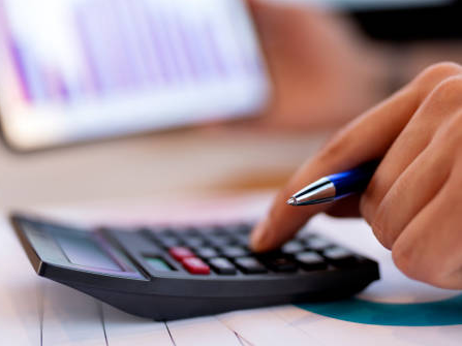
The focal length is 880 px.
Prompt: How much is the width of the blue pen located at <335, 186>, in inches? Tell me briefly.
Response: Width-wise, the blue pen located at <335, 186> comes in at 0.4in.

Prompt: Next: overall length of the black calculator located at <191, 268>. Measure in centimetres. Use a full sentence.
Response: Measured end to end, the black calculator located at <191, 268> is approximately 16.0cm.

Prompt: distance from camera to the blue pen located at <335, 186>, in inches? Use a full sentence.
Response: The camera is separated from the blue pen located at <335, 186> by 15.9in.

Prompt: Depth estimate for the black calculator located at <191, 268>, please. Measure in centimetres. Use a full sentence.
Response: The range from the camera to the black calculator located at <191, 268> is 40.1cm.

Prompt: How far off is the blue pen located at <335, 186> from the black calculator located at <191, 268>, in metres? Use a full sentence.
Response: Measured in 3D, the distance from the black calculator located at <191, 268> to the blue pen located at <335, 186> is 0.076m.

